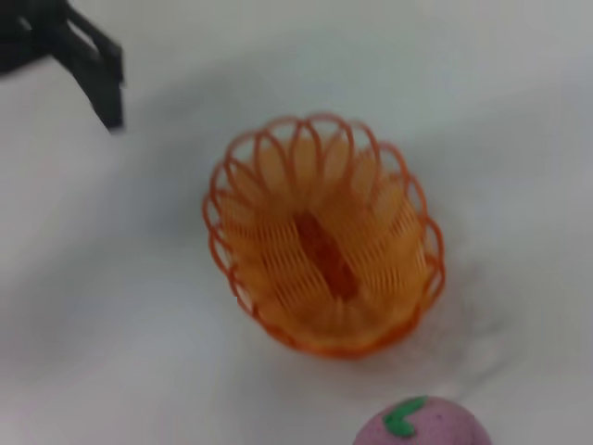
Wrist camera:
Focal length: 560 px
What's the camera's distance to the spot at column 547, row 255? Use a full sentence. Answer: The depth of the spot at column 547, row 255 is 331 mm.
Which is at a greater distance from the camera, the spot at column 383, row 95 or the spot at column 137, row 77? Use a full sentence. Answer: Between the spot at column 383, row 95 and the spot at column 137, row 77, the greater distance from the camera belongs to the spot at column 137, row 77.
Is the spot at column 281, row 128 further away from the camera than the spot at column 423, row 334? Answer: yes
Looking at this photo, what's the depth of the spot at column 503, row 82? Use a full sentence. Answer: Seen from the camera, the spot at column 503, row 82 lies at a depth of 424 mm.
